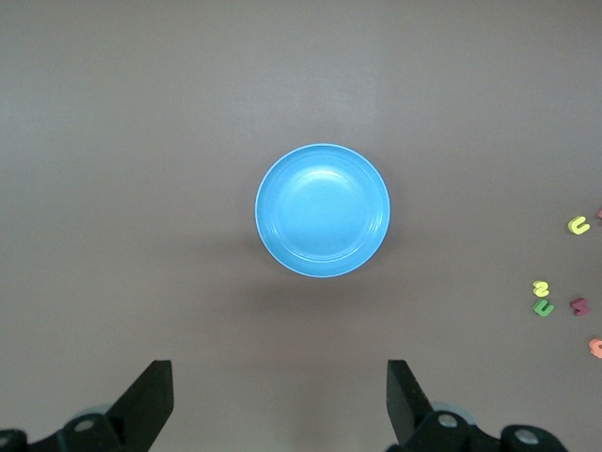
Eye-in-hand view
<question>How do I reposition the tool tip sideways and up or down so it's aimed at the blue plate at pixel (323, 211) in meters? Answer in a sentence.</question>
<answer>Shift 0.038 m to the right and 0.056 m up.</answer>
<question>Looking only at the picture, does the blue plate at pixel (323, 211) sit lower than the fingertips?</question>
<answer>No.</answer>
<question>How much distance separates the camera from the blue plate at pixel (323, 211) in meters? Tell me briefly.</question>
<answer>0.550 m, roughly.</answer>
